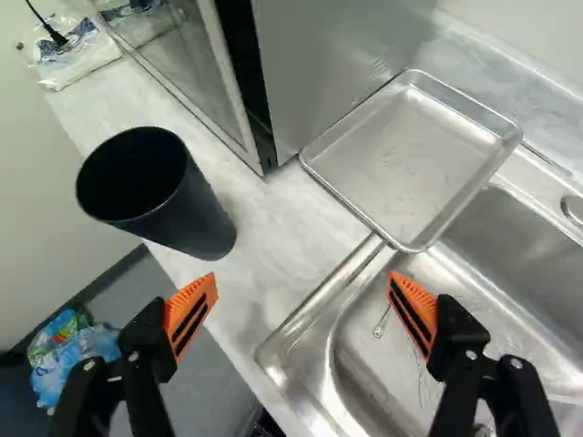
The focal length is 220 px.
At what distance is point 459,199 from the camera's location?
321 mm

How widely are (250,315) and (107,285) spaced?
1289 millimetres

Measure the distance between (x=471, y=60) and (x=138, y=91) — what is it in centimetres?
64.2

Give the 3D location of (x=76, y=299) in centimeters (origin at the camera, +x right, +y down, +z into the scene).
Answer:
(-119.0, 37.8, 113.8)

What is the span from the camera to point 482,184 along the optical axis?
1.053 feet

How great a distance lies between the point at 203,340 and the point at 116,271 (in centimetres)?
62.4

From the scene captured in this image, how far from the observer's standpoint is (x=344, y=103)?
1.124 ft

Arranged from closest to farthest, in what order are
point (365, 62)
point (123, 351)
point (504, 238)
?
point (123, 351) < point (365, 62) < point (504, 238)

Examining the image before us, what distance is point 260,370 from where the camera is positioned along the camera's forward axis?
268 millimetres

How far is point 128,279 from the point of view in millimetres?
1133

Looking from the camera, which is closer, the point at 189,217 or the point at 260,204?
the point at 189,217

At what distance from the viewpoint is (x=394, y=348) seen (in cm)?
46.2

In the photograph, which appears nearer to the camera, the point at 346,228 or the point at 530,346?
the point at 346,228

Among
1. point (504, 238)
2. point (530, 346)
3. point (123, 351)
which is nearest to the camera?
point (123, 351)

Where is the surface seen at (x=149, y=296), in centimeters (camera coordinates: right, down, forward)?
(-76.2, 34.2, 109.9)

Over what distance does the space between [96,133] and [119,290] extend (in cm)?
101.7

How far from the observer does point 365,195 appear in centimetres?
34.2

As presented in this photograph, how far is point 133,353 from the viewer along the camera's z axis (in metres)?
0.102

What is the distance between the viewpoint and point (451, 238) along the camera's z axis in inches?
18.72

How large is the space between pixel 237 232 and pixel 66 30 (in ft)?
2.051

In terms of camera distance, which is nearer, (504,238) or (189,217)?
(189,217)

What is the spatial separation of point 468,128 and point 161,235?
19.93 inches

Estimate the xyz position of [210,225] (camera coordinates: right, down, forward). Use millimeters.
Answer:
(-95, -4, 232)
